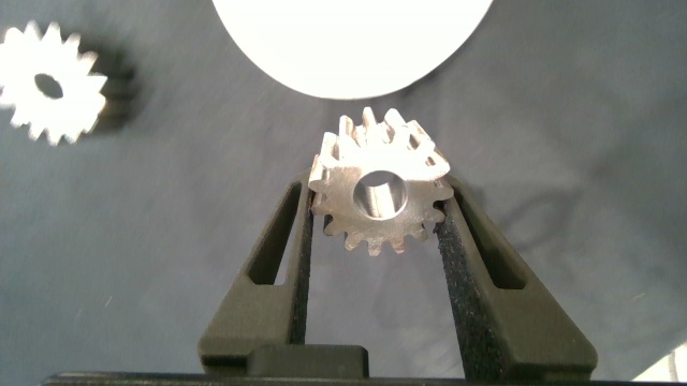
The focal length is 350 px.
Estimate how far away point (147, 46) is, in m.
0.180
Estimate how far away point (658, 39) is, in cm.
17.3
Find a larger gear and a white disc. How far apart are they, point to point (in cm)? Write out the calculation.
Larger gear: pixel (39, 58), depth ~ 15.8 cm
White disc: pixel (345, 48), depth ~ 17.2 cm
Difference in the image plane ~ 14.0 cm
Depth difference = 17.2 - 15.8 = 1.4 cm
Distance = sqrt(difference in the image plane**2 + depth difference**2) = sqrt(14.0**2 + 1.4**2) = 14.1 cm
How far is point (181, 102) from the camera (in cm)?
18.7
